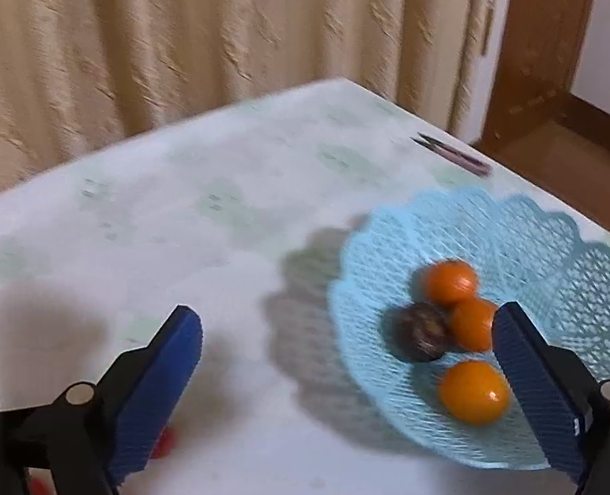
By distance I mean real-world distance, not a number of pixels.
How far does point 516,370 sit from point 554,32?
6.502ft

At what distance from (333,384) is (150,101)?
501 mm

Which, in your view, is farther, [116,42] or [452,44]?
[452,44]

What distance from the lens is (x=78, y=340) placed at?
10.57 inches

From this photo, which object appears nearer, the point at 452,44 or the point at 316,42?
the point at 316,42

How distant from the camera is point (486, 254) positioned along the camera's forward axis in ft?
0.980

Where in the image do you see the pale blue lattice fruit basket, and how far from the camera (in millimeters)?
[583, 283], 253 millimeters

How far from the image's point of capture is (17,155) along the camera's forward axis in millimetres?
537

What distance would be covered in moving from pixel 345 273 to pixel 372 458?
0.376ft

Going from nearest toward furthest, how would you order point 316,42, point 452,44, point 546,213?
point 546,213
point 316,42
point 452,44

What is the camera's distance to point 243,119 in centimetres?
46.8

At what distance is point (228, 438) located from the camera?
0.225 metres

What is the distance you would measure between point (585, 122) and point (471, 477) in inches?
96.40

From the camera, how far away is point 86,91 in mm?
578

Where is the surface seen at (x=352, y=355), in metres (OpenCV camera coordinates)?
(0.024, 0.057, 0.208)

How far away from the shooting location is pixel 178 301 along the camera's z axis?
297 mm

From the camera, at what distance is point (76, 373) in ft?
0.818

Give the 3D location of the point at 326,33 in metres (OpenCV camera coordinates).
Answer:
(0.035, -0.410, 0.710)
